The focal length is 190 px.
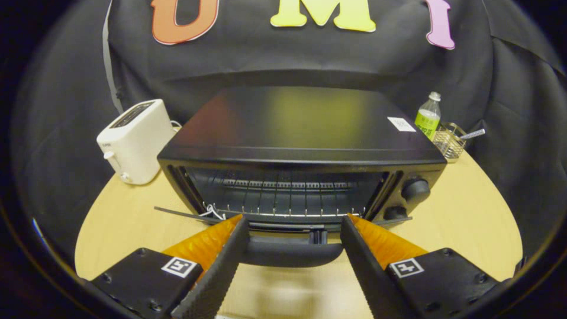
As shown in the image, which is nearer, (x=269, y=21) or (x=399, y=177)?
(x=399, y=177)

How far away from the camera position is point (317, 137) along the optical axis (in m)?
0.19

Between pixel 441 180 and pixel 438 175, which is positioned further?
pixel 441 180

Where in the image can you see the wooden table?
[464, 214]

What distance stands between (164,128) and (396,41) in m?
0.78

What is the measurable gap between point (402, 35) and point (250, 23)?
0.52 meters

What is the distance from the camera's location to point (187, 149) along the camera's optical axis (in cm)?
17.6

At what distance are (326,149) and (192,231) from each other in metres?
0.28

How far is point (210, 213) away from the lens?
255mm

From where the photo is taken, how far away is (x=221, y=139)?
0.611 feet

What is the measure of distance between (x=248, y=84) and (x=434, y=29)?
29.84 inches

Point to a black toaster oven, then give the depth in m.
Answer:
(299, 125), 0.208 m

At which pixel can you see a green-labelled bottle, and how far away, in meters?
(428, 116), 0.348 meters

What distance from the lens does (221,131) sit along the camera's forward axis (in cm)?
20.0

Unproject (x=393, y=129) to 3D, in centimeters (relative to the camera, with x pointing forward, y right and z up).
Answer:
(19.8, 13.1, 3.9)

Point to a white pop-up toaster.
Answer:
(134, 140)

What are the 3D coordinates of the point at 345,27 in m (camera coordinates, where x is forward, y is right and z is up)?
(0.438, 0.191, 0.479)

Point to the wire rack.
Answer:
(284,196)

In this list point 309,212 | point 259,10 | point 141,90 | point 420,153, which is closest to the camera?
point 420,153

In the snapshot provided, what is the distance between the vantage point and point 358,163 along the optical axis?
0.16m

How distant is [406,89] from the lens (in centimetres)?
55.3

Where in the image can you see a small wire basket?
(450, 142)

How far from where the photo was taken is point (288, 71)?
1.794 ft
